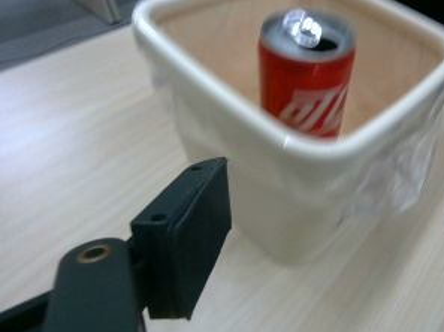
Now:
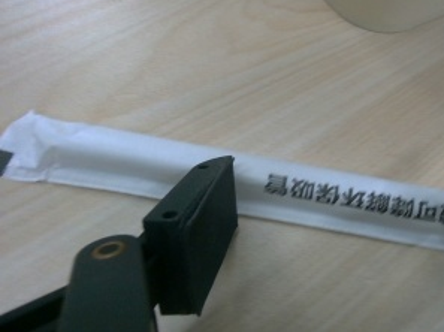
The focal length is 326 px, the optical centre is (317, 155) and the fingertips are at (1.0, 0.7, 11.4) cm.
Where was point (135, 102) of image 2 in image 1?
out of view
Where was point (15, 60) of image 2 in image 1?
out of view
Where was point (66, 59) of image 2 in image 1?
out of view
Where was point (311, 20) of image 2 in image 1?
[257, 269]
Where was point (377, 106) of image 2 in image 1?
[305, 324]
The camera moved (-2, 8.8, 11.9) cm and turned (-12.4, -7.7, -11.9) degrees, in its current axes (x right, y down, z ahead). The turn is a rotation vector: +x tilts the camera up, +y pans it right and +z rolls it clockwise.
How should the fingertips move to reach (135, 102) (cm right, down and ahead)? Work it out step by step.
Match in image 1: out of view, so can't triangulate
Estimated depth: about 12.3 cm
Right of the camera = (x - centre x) * depth / focal length = (135 - 317) * 12.3 / 326 = -6.9 cm
Down from the camera = (y - centre y) * depth / focal length = (102 - 155) * 12.3 / 326 = -2.0 cm
From the fingertips = (right, down, depth) - fingertips = (-6.9, -2.0, 12.3) - (1.0, 0.7, 11.4) = (-7.9, -2.7, 0.9) cm
Would closing now pinch that exact spot? no
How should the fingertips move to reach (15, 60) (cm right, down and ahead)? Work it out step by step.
Match in image 1: out of view, so can't triangulate
Estimated depth: about 12.4 cm
Right of the camera = (x - centre x) * depth / focal length = (15 - 317) * 12.4 / 326 = -11.5 cm
Down from the camera = (y - centre y) * depth / focal length = (60 - 155) * 12.4 / 326 = -3.6 cm
From the fingertips = (right, down, depth) - fingertips = (-11.5, -3.6, 12.4) - (1.0, 0.7, 11.4) = (-12.5, -4.3, 1.0) cm
Would closing now pinch that exact spot? no
